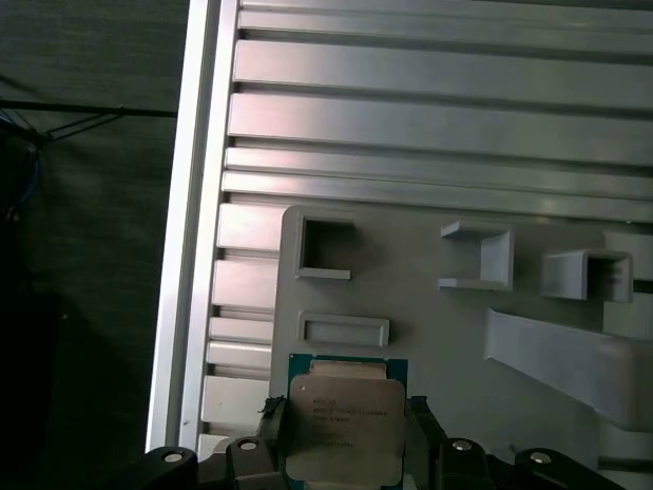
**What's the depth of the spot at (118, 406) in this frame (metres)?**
Approximately 1.093 m.

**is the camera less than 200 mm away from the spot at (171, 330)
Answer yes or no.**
no

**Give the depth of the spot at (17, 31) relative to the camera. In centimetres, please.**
Around 120.0 cm.

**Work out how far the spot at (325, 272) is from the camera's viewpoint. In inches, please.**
I'd say 9.6 in.

